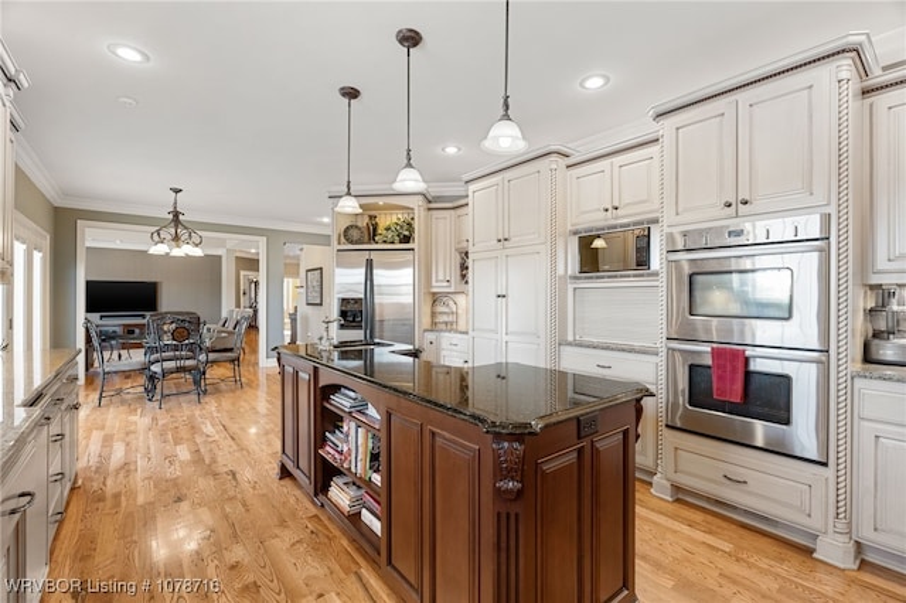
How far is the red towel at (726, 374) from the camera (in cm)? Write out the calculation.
Opposite edges: (728, 346), (728, 402)
Actual span ~ 30.8 cm
Span in the image = 402 - 346 = 56 px
Focal length ~ 430 px
Depth = focal length * actual span / span in the image = 430 * 30.8 / 56 = 236.5 cm
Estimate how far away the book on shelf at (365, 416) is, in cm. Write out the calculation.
Opposite edges: (353, 411), (381, 429)
Actual span ~ 16.3 cm
Span in the image = sqrt((381 - 353)**2 + (429 - 411)**2) = 33 px
Depth = focal length * actual span / span in the image = 430 * 16.3 / 33 = 212.4 cm
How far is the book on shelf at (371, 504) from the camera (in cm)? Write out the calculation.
Opposite edges: (364, 490), (380, 519)
Actual span ~ 16.6 cm
Span in the image = sqrt((380 - 364)**2 + (519 - 490)**2) = 33 px
Depth = focal length * actual span / span in the image = 430 * 16.6 / 33 = 216.3 cm
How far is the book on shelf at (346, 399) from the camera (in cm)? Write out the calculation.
Opposite edges: (332, 392), (367, 408)
Actual span ~ 20.4 cm
Span in the image = sqrt((367 - 332)**2 + (408 - 392)**2) = 38 px
Depth = focal length * actual span / span in the image = 430 * 20.4 / 38 = 230.8 cm
